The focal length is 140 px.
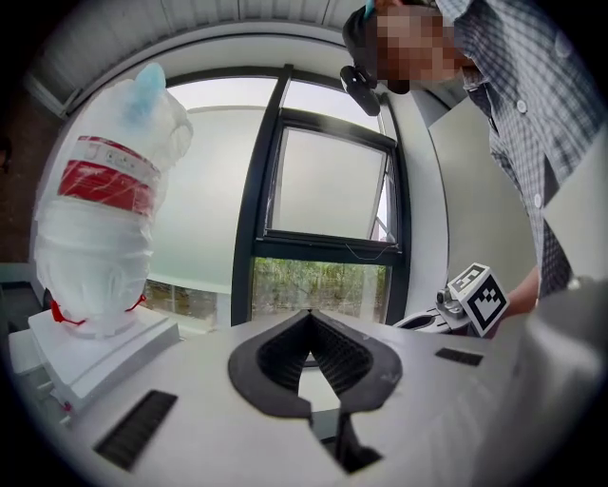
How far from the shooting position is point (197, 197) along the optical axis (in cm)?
65.5

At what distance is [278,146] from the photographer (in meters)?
0.757

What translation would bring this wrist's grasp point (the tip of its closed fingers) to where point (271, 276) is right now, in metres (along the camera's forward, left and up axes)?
(0.640, 0.197, -0.132)

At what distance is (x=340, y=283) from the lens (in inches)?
32.72

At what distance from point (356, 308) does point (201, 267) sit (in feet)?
3.092

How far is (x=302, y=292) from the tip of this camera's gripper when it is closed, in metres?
0.710

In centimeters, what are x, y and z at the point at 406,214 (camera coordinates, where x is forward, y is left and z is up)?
(77.2, -61.7, 17.1)

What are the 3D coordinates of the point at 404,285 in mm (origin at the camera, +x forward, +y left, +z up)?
(742, -588, -263)

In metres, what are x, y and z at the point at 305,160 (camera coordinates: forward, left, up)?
(0.853, 0.005, 0.531)

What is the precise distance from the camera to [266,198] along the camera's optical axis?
654 millimetres

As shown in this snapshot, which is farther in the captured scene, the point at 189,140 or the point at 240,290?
the point at 240,290

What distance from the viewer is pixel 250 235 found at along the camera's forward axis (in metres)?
0.600

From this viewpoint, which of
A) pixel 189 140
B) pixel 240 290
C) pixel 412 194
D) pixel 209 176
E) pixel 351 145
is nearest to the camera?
pixel 189 140

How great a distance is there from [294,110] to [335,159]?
0.413 m

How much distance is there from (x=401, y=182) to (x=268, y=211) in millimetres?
860

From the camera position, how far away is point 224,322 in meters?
0.677

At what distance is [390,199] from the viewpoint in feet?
2.888

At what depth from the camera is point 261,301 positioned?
73.1cm

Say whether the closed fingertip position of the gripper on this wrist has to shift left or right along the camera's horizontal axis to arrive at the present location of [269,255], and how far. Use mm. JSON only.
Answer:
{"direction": "left", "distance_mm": 180}

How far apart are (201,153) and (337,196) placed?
0.896 metres

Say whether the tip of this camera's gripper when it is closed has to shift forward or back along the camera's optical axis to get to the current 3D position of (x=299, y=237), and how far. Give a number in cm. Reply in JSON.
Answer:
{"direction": "forward", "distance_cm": 56.4}

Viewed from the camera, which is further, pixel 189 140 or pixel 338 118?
pixel 338 118

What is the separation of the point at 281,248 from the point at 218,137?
2.623ft

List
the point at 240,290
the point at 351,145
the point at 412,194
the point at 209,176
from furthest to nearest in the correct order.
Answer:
the point at 351,145
the point at 412,194
the point at 209,176
the point at 240,290

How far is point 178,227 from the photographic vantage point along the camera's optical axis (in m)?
0.630

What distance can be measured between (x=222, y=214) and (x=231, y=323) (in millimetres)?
539

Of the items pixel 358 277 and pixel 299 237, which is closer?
pixel 299 237
